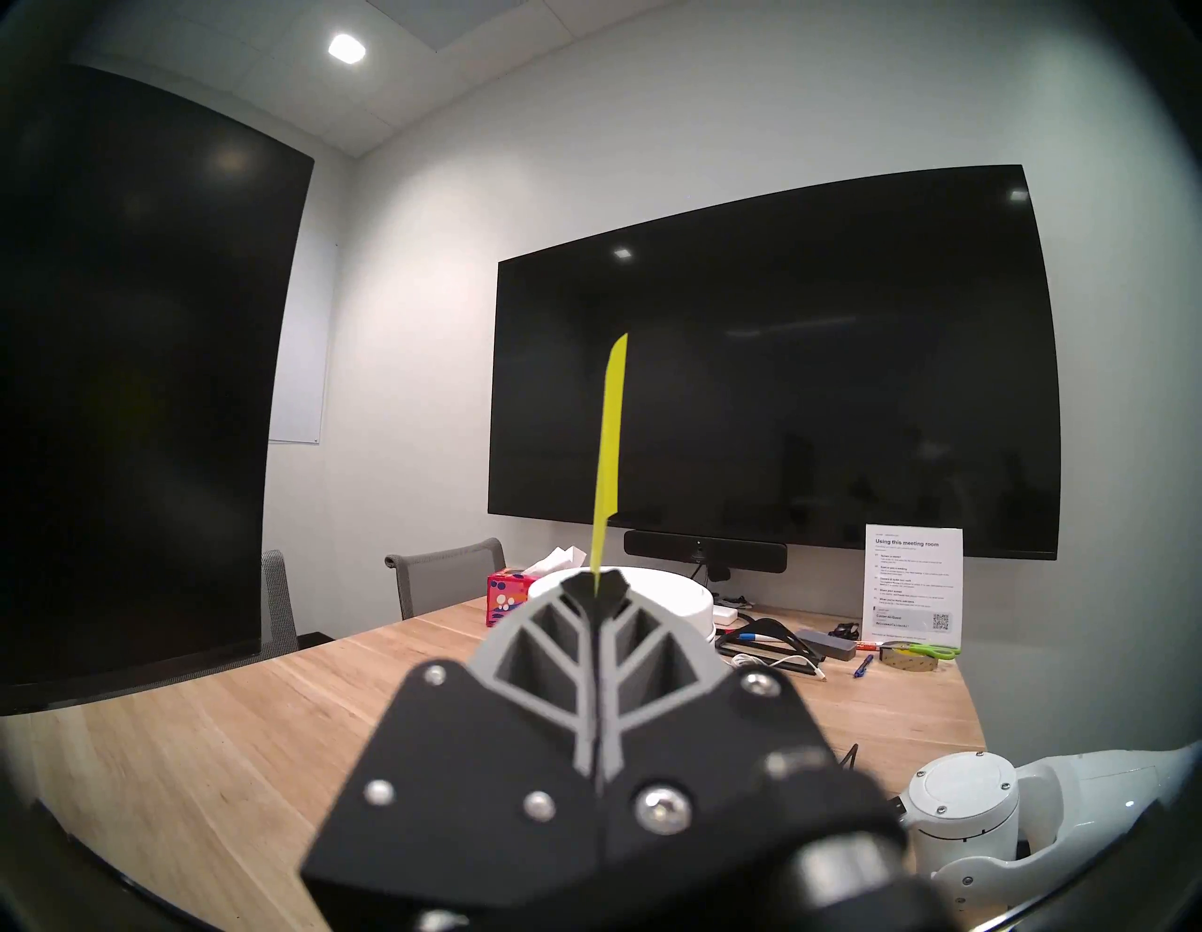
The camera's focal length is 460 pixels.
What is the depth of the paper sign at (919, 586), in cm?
101.9
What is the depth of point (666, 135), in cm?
150.1
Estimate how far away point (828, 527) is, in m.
1.101
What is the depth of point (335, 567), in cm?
244.2
